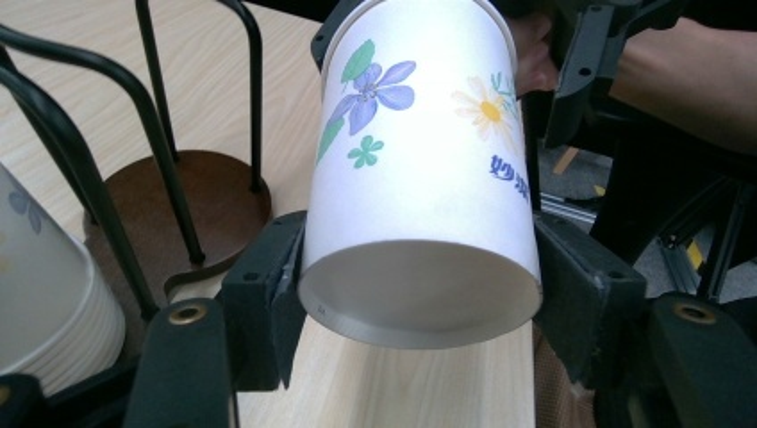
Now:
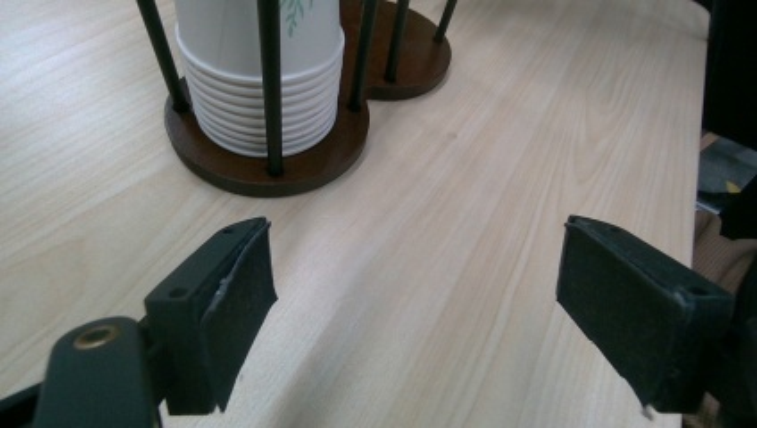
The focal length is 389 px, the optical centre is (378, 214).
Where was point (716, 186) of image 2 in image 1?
[588, 192]
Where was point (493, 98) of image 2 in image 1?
hidden
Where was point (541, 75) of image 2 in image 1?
hidden
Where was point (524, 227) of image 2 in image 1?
[361, 406]
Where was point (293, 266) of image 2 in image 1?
out of view
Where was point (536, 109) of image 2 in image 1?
hidden
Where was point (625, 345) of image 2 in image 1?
on the gripper
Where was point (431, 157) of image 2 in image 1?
hidden
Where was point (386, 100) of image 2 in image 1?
[200, 279]
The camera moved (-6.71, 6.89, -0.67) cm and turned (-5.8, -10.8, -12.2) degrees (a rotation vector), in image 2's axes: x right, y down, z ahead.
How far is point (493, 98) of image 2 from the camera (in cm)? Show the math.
Match in image 1: hidden, so can't triangulate
Estimated depth ~ 26.7 cm
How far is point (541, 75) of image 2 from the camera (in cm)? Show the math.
Match in image 1: hidden, so can't triangulate
Estimated depth ~ 29.4 cm
